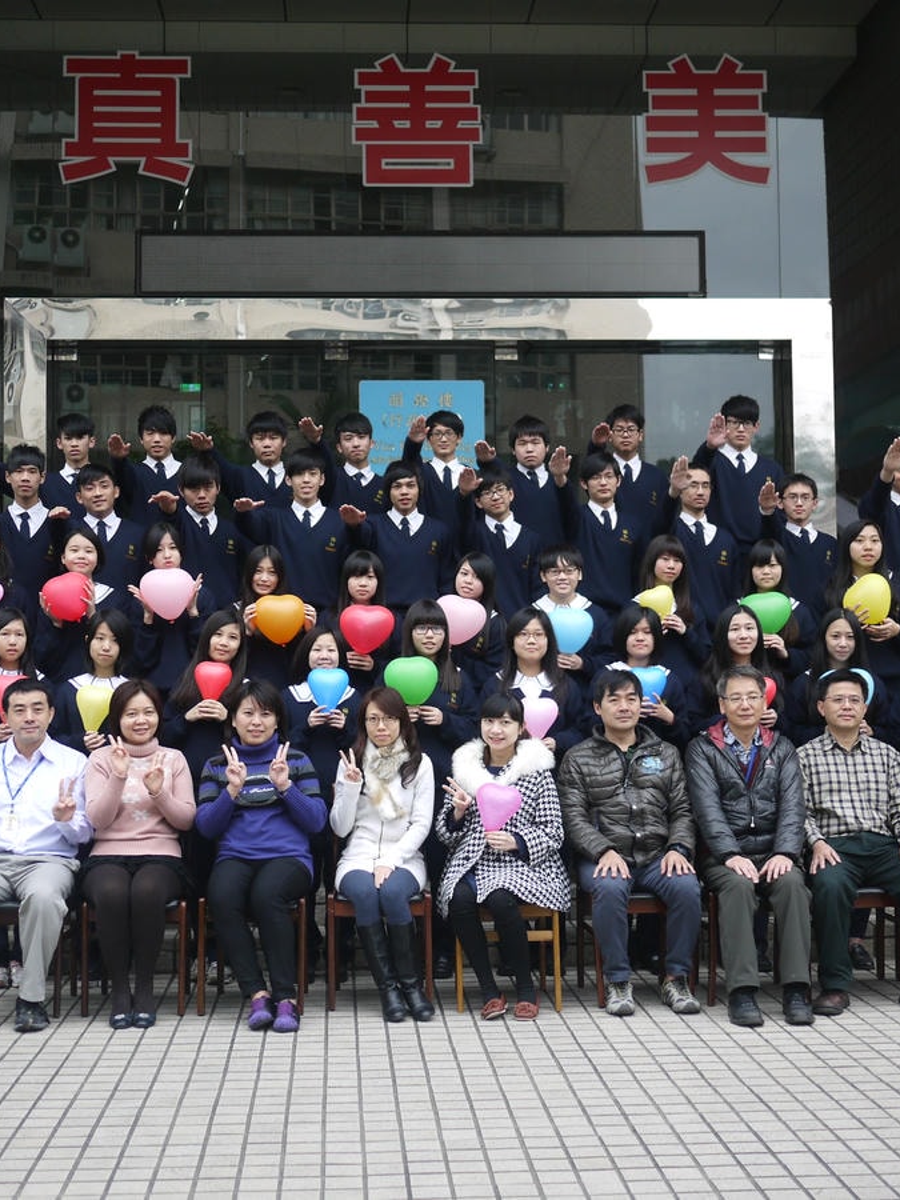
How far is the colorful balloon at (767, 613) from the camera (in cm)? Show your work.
Edges: (738, 602), (795, 602)
Real span ≈ 25.4 cm
Span in pixels = 795 - 738 = 57 px
Focal length ≈ 1850 px
Depth = focal length · real span / span in pixels = 1850 · 25.4 / 57 = 824.4 cm
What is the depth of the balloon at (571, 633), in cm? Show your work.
Edges: (570, 606), (570, 654)
Real span ≈ 21.7 cm
Span in pixels = 654 - 606 = 48 px
Depth = focal length · real span / span in pixels = 1850 · 21.7 / 48 = 836.4 cm
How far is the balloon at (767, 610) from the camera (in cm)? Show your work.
Edges: (738, 602), (796, 602)
Real span ≈ 25.5 cm
Span in pixels = 796 - 738 = 58 px
Depth = focal length · real span / span in pixels = 1850 · 25.5 / 58 = 813.4 cm
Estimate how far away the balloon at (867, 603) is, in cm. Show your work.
Edges: (866, 573), (866, 626)
Real span ≈ 23.8 cm
Span in pixels = 626 - 573 = 53 px
Depth = focal length · real span / span in pixels = 1850 · 23.8 / 53 = 830.8 cm
